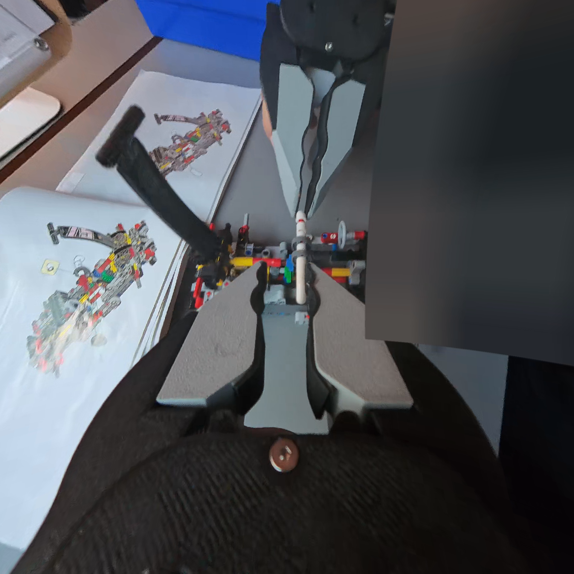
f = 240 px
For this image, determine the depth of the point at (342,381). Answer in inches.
2.7 inches
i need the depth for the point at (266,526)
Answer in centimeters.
4.1 centimeters
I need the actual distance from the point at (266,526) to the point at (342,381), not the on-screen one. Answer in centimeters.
3.6 centimeters
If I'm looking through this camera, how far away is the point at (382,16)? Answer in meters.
0.164 meters
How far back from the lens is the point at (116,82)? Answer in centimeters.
36.5 centimeters
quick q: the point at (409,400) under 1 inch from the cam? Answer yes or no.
no
